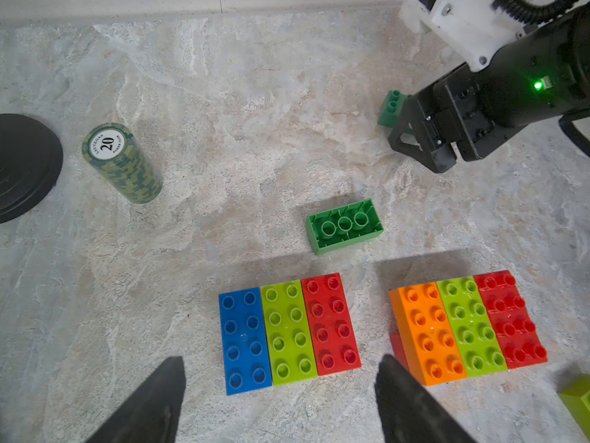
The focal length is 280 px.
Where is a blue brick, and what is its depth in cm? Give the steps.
Pixel: (246, 354)
Endpoints: (222, 344), (265, 338)
Size in pixels = √((265 − 222)² + (344 − 338)²) = 43 px
Real size ≈ 3.0 cm
Distance from the camera = focal length × real size ÷ size in pixels = 280 × 3.0 ÷ 43 = 19.5 cm
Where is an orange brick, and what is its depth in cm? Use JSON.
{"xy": [421, 318], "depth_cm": 20.2}
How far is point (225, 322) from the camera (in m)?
0.199
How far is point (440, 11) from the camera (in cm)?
19.9
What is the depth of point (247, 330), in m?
0.197
